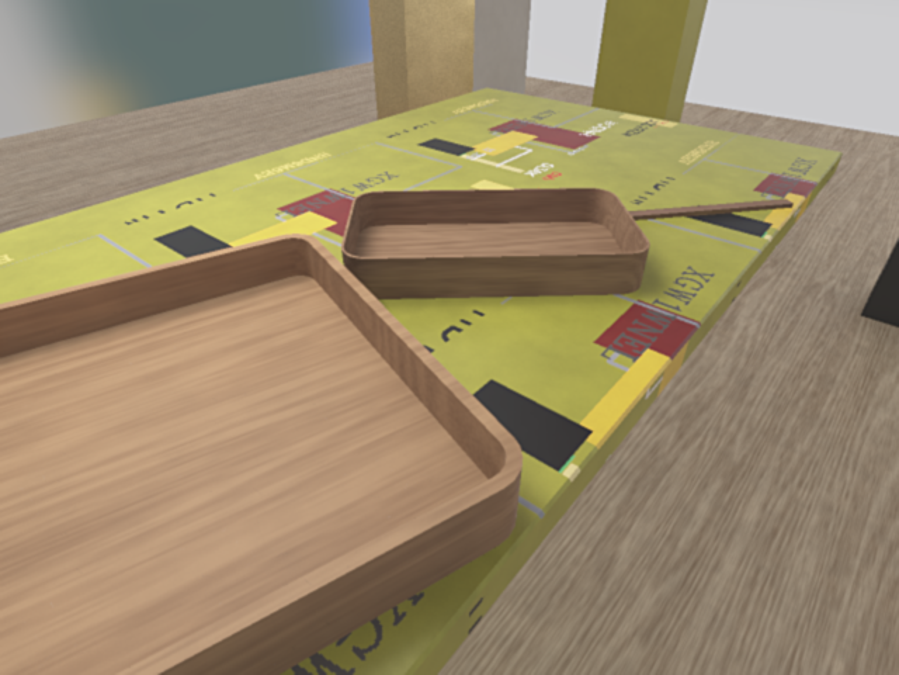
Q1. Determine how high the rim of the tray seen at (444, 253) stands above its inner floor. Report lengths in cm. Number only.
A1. 3.5

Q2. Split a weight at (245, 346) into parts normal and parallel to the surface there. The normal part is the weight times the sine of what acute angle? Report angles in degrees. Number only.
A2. 90

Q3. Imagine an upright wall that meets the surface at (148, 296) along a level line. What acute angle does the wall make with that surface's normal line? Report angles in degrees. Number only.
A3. 90

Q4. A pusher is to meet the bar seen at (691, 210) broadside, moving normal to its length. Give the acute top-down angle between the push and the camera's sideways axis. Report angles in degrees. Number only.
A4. 80

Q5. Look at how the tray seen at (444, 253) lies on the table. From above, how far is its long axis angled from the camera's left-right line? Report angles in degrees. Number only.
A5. 2

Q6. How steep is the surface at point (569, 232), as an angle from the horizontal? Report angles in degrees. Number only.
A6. 0

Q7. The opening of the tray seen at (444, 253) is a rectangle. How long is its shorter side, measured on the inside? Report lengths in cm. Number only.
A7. 13.2

